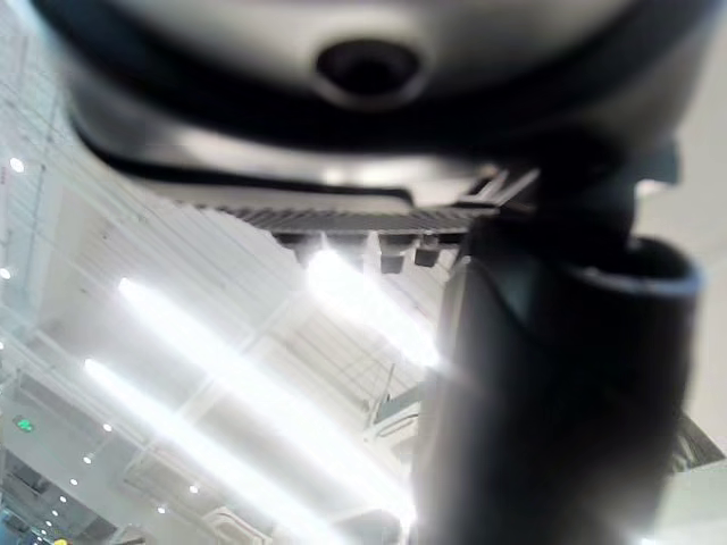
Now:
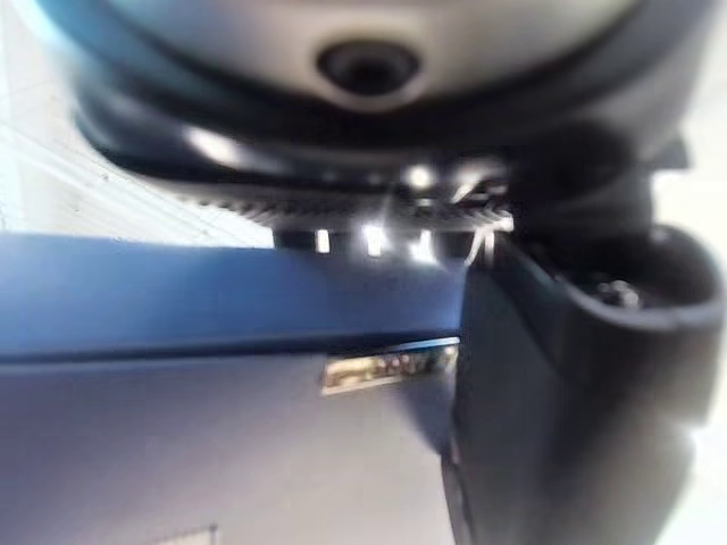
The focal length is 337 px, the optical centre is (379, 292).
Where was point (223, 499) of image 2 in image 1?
out of view
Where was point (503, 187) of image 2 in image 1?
on the gripper
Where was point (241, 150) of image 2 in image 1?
moved
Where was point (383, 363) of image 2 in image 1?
out of view
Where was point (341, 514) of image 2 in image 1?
out of view
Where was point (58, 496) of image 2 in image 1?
out of view
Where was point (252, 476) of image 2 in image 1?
out of view
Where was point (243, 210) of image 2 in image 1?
on the gripper
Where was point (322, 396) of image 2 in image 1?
out of view
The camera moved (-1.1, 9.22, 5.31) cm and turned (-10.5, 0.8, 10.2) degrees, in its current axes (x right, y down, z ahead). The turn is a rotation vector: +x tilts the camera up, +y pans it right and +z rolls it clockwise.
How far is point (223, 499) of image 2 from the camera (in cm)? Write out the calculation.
Match in image 1: out of view, so can't triangulate
Estimated depth ≈ 8.1 cm
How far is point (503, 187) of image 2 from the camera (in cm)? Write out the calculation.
Match in image 1: it moves with the camera, so can't triangulate
Estimated depth ≈ 5.6 cm
